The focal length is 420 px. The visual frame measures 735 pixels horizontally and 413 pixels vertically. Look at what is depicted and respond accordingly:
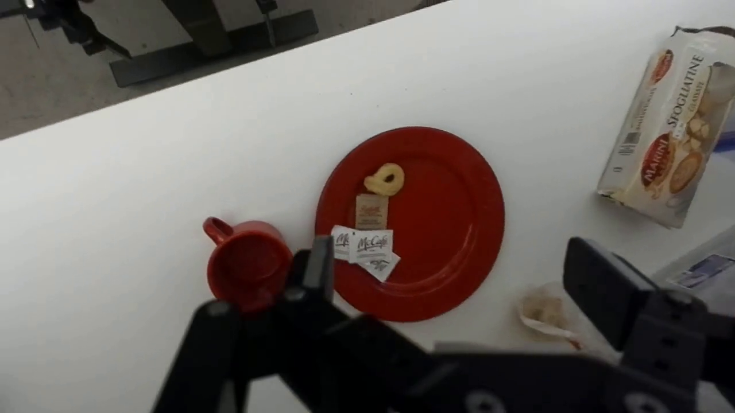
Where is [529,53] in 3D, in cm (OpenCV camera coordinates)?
(21.6, -20.4, 55.7)

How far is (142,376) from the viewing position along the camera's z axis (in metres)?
0.526

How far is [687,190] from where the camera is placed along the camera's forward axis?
554 mm

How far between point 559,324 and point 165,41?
4.299 feet

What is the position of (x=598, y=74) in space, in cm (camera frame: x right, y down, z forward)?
(32.2, -18.4, 58.5)

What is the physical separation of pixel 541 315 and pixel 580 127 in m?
0.270

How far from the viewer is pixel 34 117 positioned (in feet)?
4.154

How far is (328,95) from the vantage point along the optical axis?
0.516m

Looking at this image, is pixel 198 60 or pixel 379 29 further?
pixel 198 60

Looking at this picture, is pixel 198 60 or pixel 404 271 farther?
pixel 198 60

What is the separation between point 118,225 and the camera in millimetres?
492

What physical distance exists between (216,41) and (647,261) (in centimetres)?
105.5

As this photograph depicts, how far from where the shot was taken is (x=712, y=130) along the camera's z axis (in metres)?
0.550

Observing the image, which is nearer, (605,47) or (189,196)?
(189,196)

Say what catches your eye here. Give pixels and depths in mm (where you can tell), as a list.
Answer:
- mug (250, 261): 507 mm
- plate (441, 213): 573 mm
- biscuit pack (669, 132): 542 mm
- ring-shaped biscuit (386, 179)

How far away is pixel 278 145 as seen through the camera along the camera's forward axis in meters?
0.514

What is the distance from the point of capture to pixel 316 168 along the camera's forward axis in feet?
1.732

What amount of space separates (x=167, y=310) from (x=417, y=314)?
318mm
